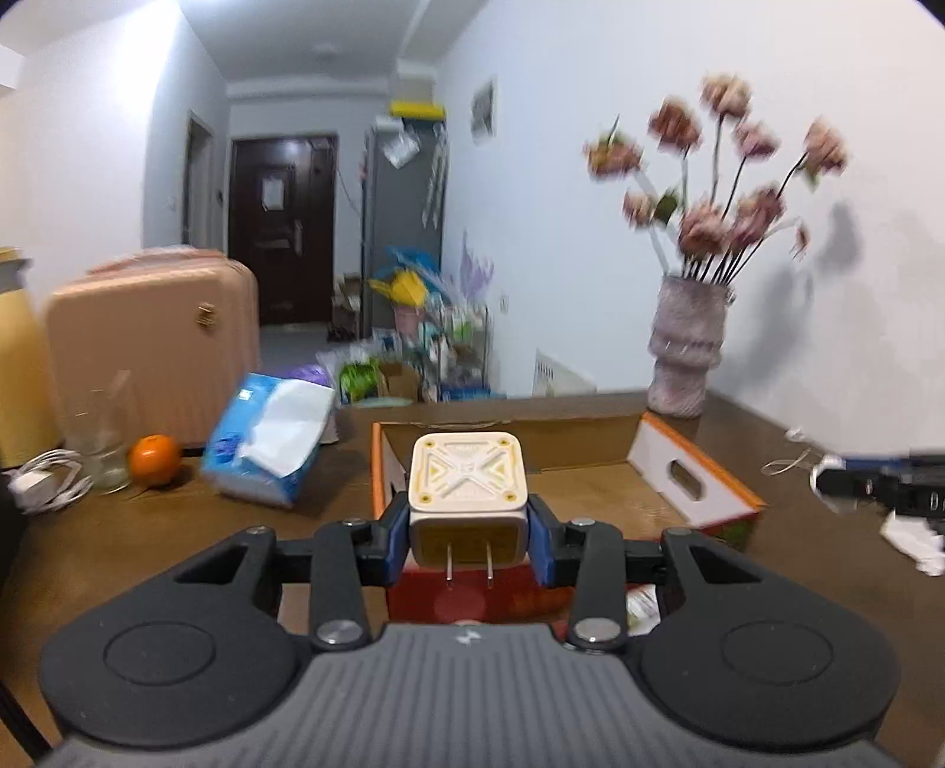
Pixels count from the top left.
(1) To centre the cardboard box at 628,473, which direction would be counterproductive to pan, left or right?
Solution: left
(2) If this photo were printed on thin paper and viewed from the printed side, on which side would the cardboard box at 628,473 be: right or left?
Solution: right
